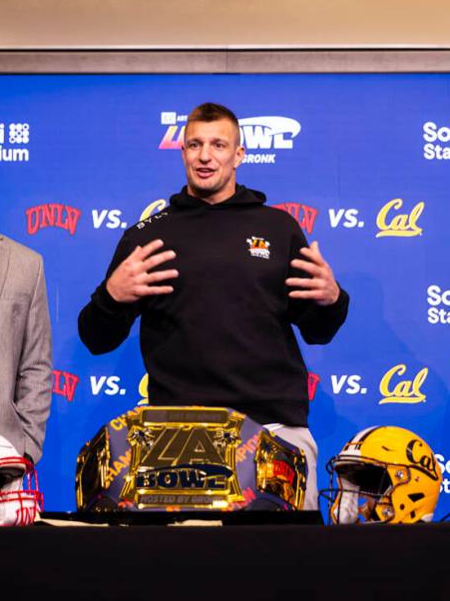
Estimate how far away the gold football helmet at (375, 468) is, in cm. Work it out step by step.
Edge pixels: (327, 471), (442, 471)
True span ≈ 32.9 cm
Span in pixels = 442 - 327 = 115 px
Focal length ≈ 1140 px
Distance = focal length · true span / span in pixels = 1140 · 32.9 / 115 = 326.1 cm
